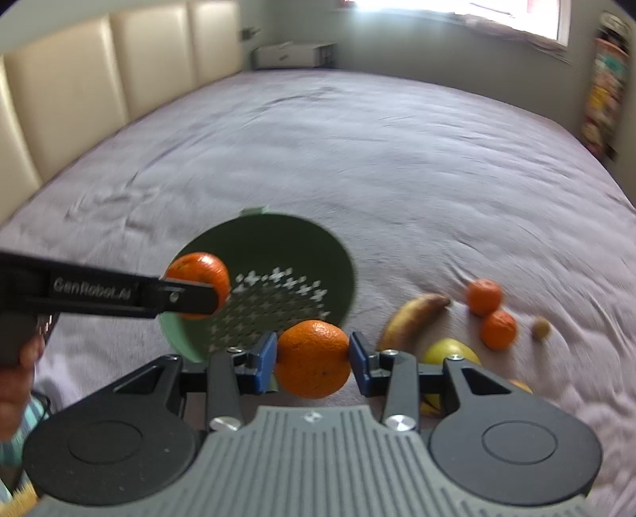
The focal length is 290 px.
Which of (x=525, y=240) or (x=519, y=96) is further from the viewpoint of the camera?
(x=519, y=96)

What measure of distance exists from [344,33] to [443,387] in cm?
241.5

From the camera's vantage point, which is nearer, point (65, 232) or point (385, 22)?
point (65, 232)

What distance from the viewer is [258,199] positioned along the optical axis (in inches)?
19.91

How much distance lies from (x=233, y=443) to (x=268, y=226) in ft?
1.010

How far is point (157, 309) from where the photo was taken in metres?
0.119

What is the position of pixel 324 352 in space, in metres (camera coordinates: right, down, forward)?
(0.005, 0.038, 0.131)

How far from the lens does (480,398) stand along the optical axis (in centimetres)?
6.2

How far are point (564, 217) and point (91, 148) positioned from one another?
4.826 ft

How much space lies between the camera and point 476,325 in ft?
1.019

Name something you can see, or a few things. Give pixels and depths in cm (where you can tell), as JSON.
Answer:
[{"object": "green apple", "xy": [451, 352]}, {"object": "spotted banana", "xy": [413, 314], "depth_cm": 29.9}, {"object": "cream padded headboard", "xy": [80, 80]}, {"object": "small brown fruit", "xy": [541, 328], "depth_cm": 27.5}]

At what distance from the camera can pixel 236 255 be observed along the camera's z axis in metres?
0.357

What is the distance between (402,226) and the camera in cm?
44.0

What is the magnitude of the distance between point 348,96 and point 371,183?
26.24 inches

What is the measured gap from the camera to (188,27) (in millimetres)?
1002

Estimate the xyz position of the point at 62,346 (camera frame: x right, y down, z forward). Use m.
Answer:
(-0.358, 0.111, 0.302)

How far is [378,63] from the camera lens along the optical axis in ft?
5.840

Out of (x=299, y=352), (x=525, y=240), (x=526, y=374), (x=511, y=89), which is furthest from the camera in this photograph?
(x=511, y=89)
